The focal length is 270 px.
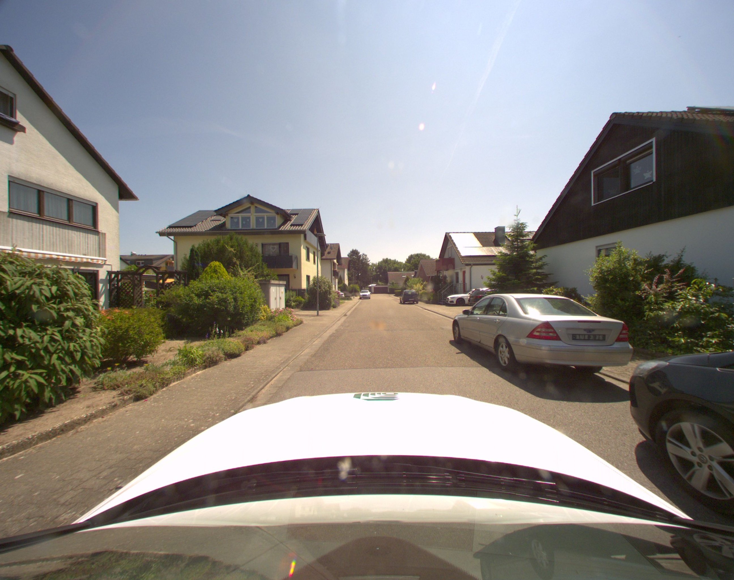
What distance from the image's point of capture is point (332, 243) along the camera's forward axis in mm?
48377

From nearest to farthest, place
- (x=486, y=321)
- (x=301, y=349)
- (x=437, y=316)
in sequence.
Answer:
(x=486, y=321) < (x=301, y=349) < (x=437, y=316)

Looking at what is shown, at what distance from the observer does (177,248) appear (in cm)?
2422

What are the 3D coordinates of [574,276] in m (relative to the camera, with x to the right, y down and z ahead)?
(8.65, -0.51, 11.75)

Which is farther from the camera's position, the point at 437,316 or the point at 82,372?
the point at 437,316

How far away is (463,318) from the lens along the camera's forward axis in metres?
7.23

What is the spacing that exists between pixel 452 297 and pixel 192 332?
61.6ft

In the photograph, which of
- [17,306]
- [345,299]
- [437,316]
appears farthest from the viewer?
[345,299]

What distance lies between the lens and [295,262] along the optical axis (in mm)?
24057

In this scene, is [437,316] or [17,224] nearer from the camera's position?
[17,224]

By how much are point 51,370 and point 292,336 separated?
20.1 feet

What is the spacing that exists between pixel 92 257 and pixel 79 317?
32.8 feet

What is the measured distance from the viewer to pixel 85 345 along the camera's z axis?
11.8 feet

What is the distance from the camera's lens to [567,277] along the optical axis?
1215 cm

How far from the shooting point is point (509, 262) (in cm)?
1322

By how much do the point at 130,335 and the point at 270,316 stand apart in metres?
6.84

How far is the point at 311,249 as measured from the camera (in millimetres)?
28806

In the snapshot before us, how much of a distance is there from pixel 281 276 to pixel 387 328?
1693cm

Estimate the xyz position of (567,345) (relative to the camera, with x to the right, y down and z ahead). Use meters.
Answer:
(2.93, 0.85, 4.12)

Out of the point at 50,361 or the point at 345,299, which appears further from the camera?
the point at 345,299

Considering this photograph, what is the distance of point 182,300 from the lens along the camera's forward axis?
32.3ft

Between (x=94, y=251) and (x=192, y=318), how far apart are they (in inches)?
256

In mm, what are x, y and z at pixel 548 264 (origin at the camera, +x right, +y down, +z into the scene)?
(8596, -1139, 13406)
